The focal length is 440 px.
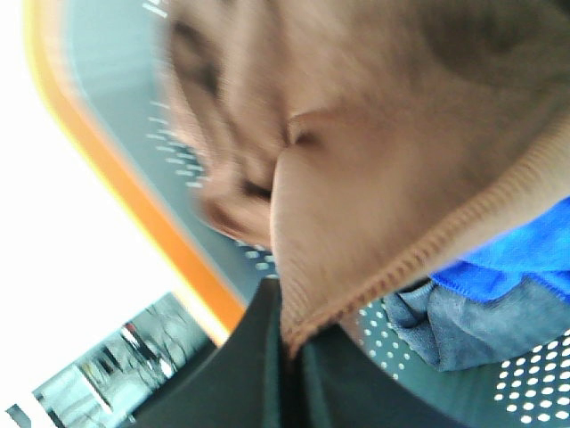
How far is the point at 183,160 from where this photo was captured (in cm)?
31.1

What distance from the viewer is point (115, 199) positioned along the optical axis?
274mm

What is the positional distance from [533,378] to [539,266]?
0.084 m

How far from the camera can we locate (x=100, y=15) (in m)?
0.269

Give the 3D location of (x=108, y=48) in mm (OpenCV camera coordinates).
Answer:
(-115, -96, 290)

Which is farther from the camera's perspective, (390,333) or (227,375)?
(390,333)

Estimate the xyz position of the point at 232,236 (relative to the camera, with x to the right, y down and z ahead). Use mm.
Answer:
(-35, 29, 300)

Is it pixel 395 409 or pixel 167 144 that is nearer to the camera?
pixel 395 409

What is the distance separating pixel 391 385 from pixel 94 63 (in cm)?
28.4

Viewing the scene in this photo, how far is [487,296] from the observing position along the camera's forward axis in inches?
11.21

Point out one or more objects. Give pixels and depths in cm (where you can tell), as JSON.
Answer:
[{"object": "towel", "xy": [374, 161]}, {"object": "blue cloth", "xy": [508, 259], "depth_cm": 26.7}, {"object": "grey cloth", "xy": [472, 322], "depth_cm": 30.2}]

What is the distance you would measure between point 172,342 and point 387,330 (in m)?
2.302

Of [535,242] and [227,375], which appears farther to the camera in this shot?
[535,242]

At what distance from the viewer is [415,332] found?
12.64 inches

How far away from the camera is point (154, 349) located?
2.369 m

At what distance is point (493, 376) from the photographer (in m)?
0.304

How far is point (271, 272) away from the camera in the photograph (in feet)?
1.003

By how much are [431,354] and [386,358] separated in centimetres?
3.4
